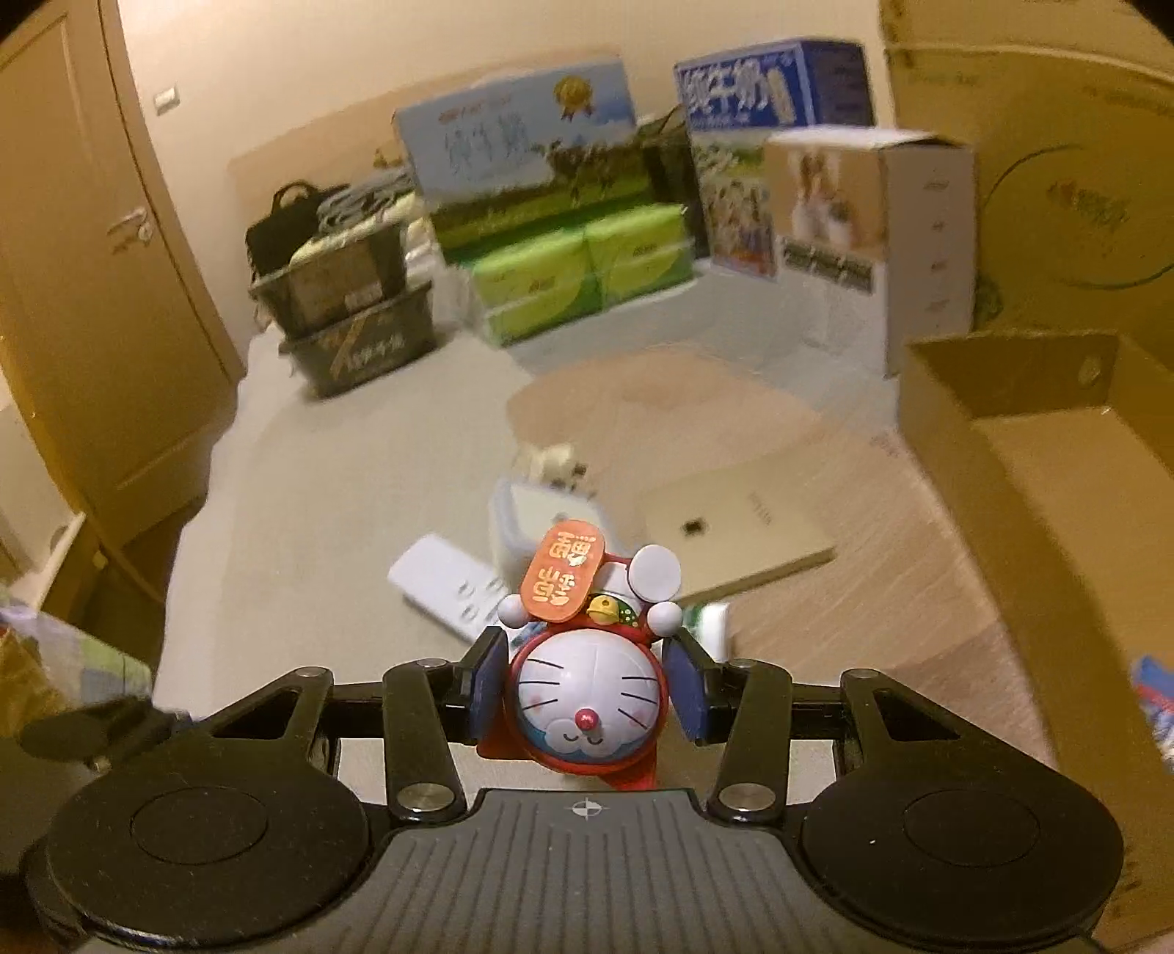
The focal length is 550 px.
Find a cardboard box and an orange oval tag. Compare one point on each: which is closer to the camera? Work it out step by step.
Cardboard box: pixel (870, 210), depth ≈ 30.4 cm
Orange oval tag: pixel (560, 574), depth ≈ 13.7 cm
Depths: 13.7 < 30.4
Answer: orange oval tag
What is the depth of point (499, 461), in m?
0.400
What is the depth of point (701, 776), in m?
0.190
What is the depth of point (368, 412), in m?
0.539
